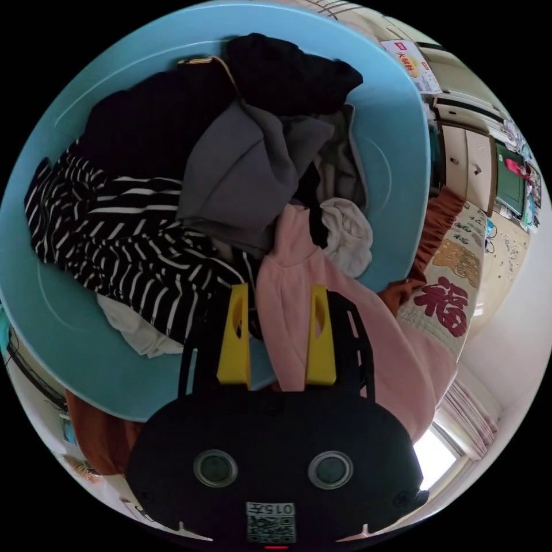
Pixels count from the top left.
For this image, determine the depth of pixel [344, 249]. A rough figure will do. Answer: Depth: 35 centimeters.
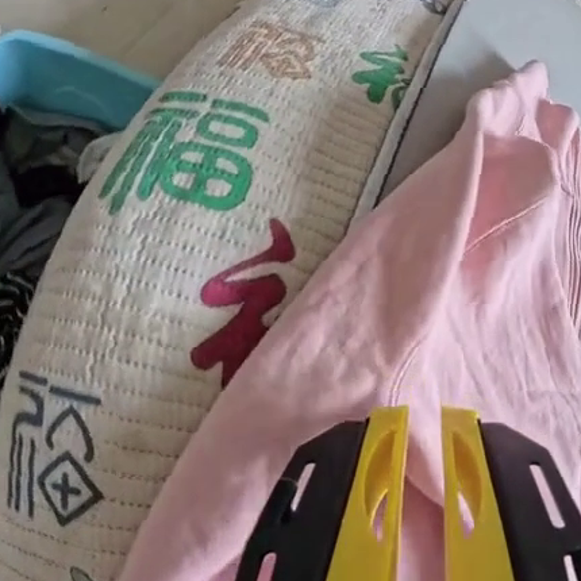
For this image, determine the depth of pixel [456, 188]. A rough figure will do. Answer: Depth: 25 centimeters.
